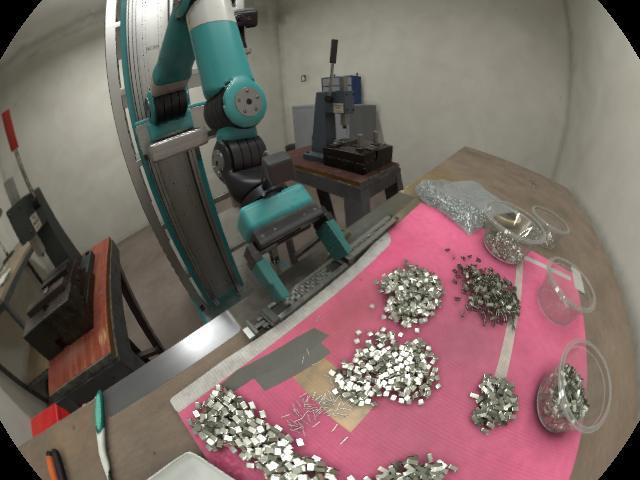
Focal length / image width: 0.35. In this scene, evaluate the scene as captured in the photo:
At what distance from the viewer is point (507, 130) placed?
1.121 m

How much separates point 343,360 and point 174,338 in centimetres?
121.9

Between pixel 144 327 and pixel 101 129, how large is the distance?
206.0cm

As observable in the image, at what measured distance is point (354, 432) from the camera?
0.491ft

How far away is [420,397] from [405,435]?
44 millimetres

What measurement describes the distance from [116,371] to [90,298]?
0.207 metres

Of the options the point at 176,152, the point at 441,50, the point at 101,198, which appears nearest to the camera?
the point at 176,152

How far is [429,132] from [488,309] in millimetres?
1900

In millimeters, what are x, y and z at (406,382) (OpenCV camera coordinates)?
(85, 141, 176)

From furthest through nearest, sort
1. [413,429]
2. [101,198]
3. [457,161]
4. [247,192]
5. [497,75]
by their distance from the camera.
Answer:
[101,198] → [497,75] → [457,161] → [247,192] → [413,429]

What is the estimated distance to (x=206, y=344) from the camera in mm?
233

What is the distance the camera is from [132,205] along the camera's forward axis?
1.801 metres

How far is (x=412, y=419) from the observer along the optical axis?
152mm

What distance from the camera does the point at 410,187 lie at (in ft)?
1.856

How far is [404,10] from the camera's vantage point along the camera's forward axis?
1066 millimetres

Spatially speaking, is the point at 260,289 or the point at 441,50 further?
the point at 441,50

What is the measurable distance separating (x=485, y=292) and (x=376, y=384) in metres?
0.208

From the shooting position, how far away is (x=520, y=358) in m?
0.169

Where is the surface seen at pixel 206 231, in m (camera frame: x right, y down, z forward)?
(-0.473, -0.035, 0.840)

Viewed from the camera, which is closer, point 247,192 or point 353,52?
point 247,192

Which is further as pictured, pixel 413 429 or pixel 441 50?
pixel 441 50

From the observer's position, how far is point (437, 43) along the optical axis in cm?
110.8

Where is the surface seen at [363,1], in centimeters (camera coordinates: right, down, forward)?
(41.9, -229.5, 120.3)
